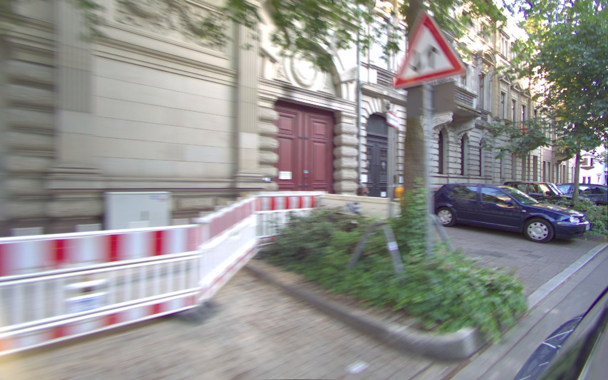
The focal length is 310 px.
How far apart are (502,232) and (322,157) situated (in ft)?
19.2

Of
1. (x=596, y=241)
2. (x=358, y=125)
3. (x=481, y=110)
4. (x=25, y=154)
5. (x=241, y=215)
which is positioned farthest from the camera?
(x=481, y=110)

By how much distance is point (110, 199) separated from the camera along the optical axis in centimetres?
613

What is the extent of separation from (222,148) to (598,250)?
937cm

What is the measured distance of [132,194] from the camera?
6365 mm

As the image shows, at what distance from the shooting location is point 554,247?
297 inches

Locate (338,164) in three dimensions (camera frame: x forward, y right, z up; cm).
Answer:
(1114, 138, 75)

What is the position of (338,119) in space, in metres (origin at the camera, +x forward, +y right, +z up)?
(11.25, 1.40, 2.29)

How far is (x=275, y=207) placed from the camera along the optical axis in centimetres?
608

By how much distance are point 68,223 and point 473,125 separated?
17.1m

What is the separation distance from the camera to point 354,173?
11359 mm

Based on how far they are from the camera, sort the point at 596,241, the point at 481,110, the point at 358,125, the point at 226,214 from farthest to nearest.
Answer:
1. the point at 481,110
2. the point at 358,125
3. the point at 596,241
4. the point at 226,214

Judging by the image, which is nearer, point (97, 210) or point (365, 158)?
point (97, 210)

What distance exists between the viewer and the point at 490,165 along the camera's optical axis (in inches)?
776

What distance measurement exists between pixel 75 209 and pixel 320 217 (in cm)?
465

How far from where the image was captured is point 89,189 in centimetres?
615

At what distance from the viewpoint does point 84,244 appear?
5997 millimetres

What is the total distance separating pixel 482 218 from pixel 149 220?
9056mm

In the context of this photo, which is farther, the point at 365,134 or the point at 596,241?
the point at 365,134

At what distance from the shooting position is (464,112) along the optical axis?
1577 centimetres

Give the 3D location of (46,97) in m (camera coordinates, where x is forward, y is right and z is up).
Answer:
(5.83, -4.70, 1.58)

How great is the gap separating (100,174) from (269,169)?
13.5 feet

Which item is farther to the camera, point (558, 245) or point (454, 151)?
point (454, 151)
